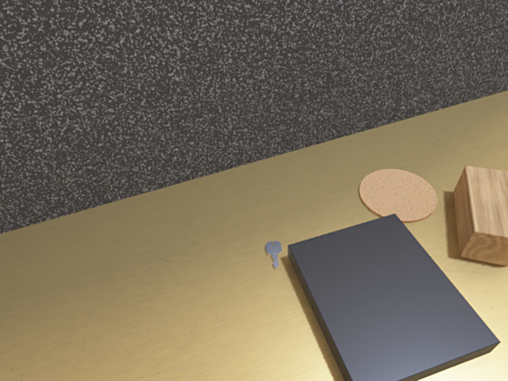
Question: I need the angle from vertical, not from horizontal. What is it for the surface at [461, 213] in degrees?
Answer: Around 0 deg

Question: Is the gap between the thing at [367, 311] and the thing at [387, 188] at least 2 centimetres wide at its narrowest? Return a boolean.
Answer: False

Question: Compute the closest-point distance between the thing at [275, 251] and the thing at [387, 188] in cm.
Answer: Around 13 centimetres

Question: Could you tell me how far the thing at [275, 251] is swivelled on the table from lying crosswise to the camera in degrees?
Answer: Around 86 deg

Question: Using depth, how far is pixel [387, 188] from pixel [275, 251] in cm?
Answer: Around 19 centimetres

